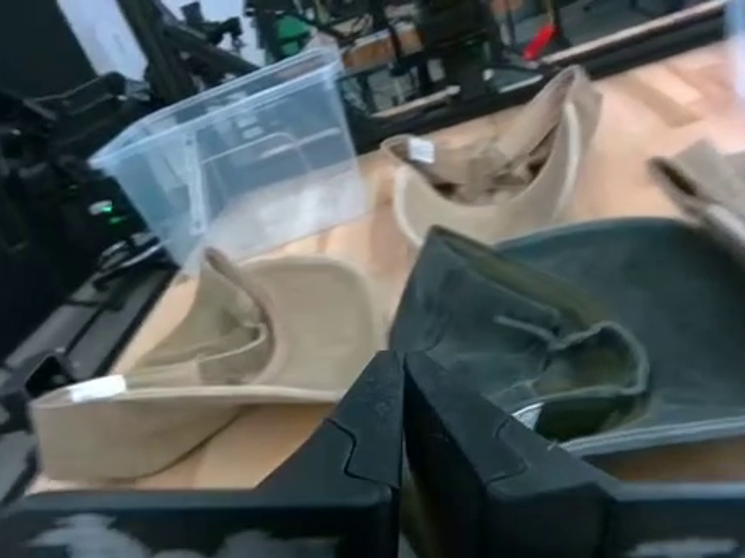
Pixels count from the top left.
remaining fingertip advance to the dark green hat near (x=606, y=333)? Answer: The axial distance from the jaws to the dark green hat near (x=606, y=333) is 15.4 cm.
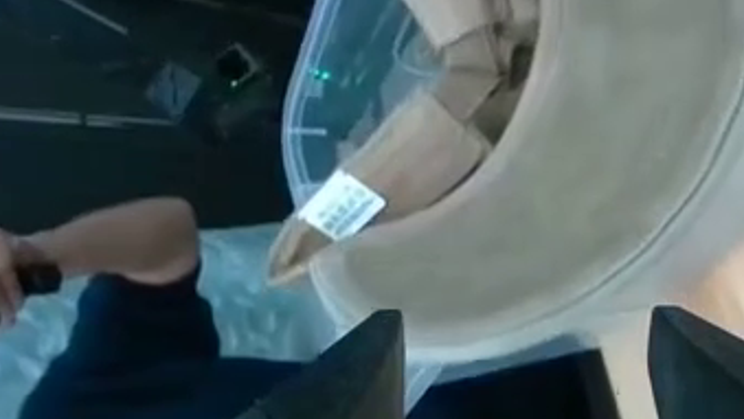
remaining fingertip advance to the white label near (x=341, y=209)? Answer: The axial distance from the jaws to the white label near (x=341, y=209) is 14.1 cm.
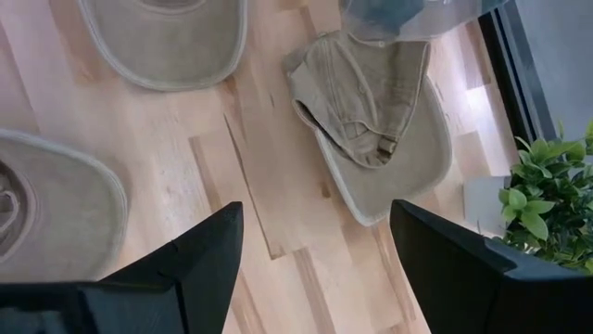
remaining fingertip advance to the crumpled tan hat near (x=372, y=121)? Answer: The axial distance from the jaws to the crumpled tan hat near (x=372, y=121) is 25.8 cm.
